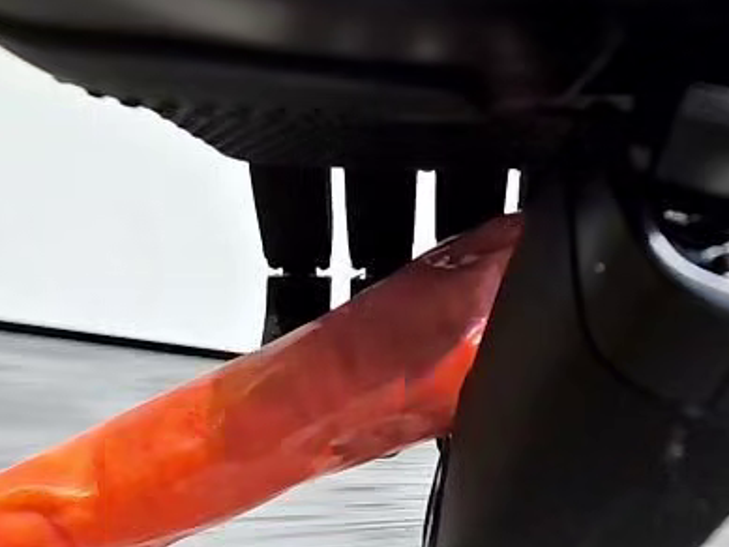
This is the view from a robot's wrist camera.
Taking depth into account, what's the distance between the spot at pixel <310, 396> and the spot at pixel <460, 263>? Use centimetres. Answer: Roughly 3.6 centimetres
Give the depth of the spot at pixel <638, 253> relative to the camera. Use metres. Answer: Roughly 0.050 metres
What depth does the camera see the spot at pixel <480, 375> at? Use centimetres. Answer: Roughly 7.4 centimetres
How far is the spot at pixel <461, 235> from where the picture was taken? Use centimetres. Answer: Roughly 10.4 centimetres
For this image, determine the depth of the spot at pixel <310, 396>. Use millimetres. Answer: Roughly 100 millimetres
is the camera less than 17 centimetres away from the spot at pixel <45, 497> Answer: Yes
